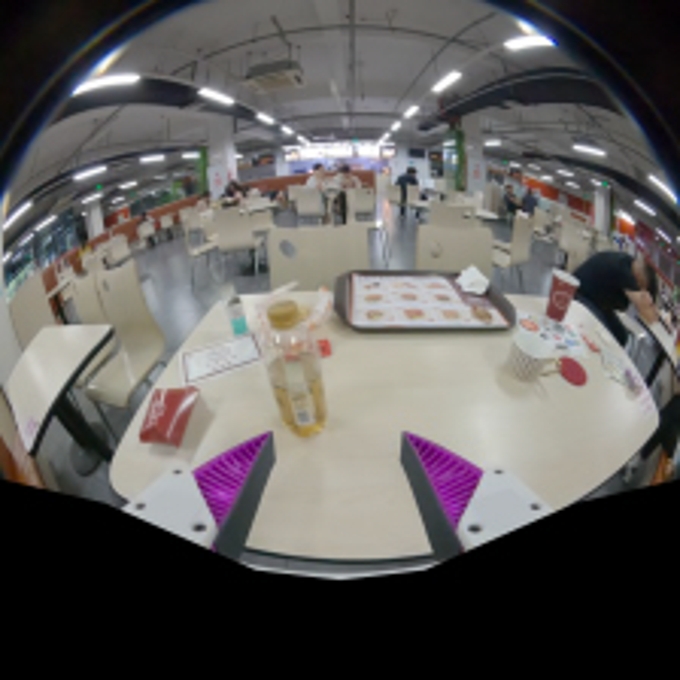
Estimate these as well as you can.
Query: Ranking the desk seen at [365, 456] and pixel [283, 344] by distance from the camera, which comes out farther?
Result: the desk seen at [365, 456]
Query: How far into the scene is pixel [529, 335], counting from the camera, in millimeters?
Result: about 389 mm
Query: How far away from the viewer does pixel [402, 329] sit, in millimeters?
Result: about 507 mm
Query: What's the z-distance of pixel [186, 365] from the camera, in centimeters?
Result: about 44.8 cm
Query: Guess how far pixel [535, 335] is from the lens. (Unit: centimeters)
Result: about 38.6 cm
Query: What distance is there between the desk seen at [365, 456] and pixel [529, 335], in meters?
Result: about 0.355 m
